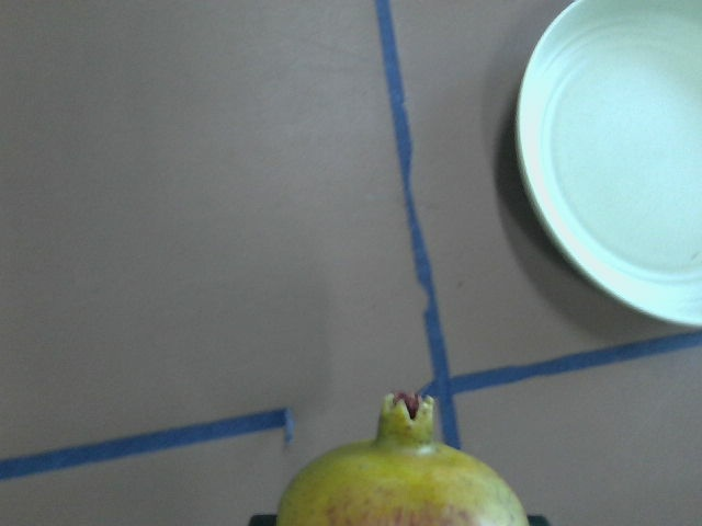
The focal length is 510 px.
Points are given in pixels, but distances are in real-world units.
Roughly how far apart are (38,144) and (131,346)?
12.9cm

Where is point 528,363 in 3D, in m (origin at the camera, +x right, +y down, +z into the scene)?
(0.107, 0.062, 0.309)

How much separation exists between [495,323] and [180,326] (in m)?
0.185

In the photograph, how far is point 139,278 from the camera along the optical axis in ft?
0.937

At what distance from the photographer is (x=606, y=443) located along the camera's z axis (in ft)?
1.008

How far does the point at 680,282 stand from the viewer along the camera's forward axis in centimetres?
32.0

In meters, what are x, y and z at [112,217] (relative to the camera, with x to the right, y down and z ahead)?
(-0.137, -0.025, 0.289)

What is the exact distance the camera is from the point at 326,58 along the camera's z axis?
1.065ft

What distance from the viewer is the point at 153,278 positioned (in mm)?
287

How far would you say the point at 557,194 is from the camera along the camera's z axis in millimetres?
317

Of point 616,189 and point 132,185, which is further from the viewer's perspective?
point 616,189

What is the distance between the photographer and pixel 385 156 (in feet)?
1.045

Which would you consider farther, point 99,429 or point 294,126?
point 294,126

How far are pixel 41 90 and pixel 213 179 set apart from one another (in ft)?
0.369

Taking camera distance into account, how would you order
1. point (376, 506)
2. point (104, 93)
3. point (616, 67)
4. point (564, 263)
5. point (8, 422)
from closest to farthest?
point (376, 506) < point (8, 422) < point (104, 93) < point (564, 263) < point (616, 67)

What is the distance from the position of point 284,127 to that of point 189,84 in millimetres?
63

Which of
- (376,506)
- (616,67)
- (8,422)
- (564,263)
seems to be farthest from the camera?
(616,67)

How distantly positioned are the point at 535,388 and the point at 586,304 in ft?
0.209

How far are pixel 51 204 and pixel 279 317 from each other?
0.470ft

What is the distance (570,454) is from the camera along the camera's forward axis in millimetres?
303

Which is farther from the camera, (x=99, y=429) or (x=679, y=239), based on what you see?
(x=679, y=239)

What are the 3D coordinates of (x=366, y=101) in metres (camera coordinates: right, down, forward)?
(0.009, -0.102, 0.323)

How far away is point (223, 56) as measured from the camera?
315 mm
